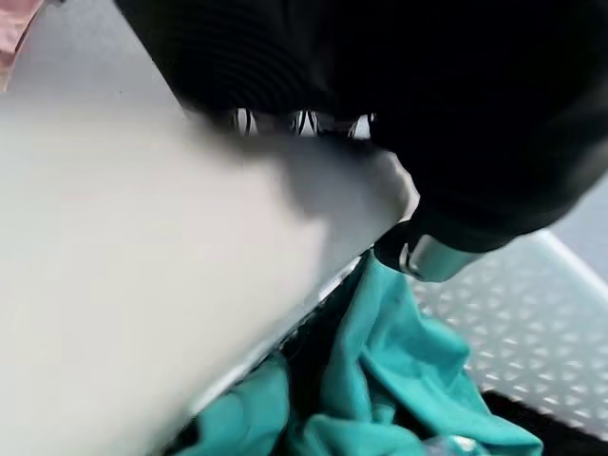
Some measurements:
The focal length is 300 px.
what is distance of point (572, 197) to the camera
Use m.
0.055
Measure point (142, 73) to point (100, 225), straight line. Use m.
0.045
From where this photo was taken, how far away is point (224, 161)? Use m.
0.095
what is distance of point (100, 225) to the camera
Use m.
0.086
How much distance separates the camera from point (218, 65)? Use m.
0.064
